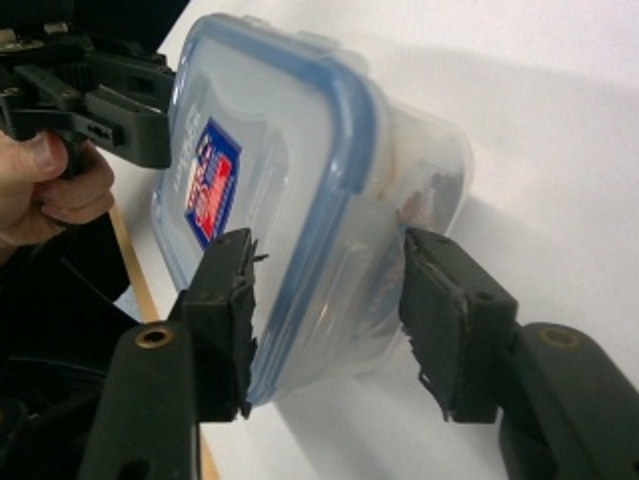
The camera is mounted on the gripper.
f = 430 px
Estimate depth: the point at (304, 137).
Approx. 9.6 cm.
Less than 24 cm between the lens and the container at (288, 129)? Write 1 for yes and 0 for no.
1
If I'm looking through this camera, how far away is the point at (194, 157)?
Approx. 16.7 cm.
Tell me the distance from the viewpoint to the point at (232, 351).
Approx. 7.3 cm.
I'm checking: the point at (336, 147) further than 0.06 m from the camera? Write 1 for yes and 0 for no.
1
